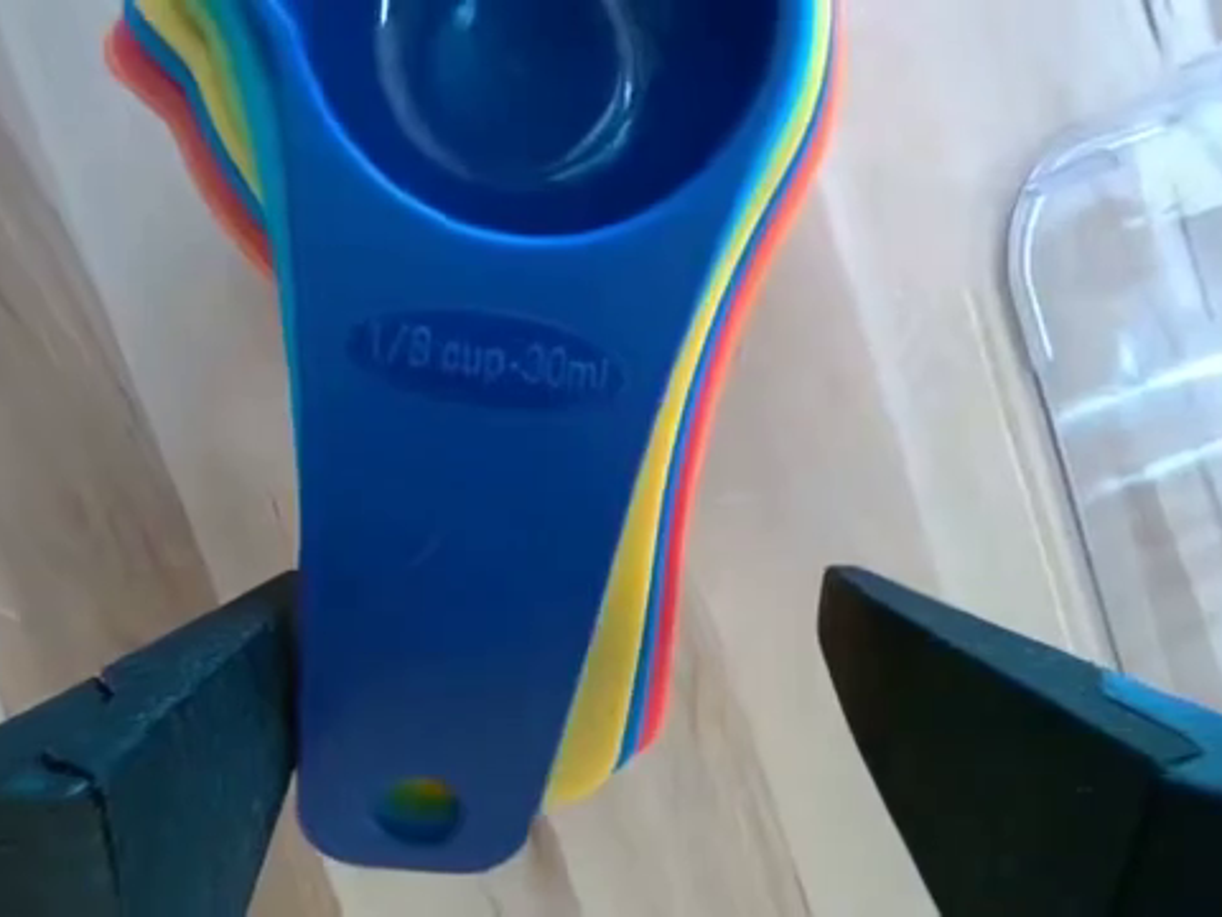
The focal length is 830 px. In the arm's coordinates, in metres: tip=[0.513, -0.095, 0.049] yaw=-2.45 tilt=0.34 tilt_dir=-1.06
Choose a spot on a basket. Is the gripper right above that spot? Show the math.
Basket: pixel (1174, 411)
Going straight down, the gripper lands at: (579, 602)
Offset right in the image ≈ 0.134 m
Offset up in the image ≈ 0.028 m
Image right, in the arm's axes = (cos(yaw), sin(yaw)) = (cos(-2.45), sin(-2.45)) = (-0.770, -0.638)
Image up, in the arm's axes = (-sin(yaw), cos(yaw)) = (0.638, -0.770)
Move = offset right * image right + offset up * image up = 0.134 * (-0.770, -0.638) + 0.028 * (0.638, -0.770) = (-0.085, -0.107) m
Goal = tip + move = (0.513, -0.095) + (-0.085, -0.107) = (0.428, -0.202) m
Length of the move = sqrt((-0.085)^2 + (-0.107)^2) = 0.137 m
Lined up (within 0.02 m)? 0.137 >= 0.02, so no
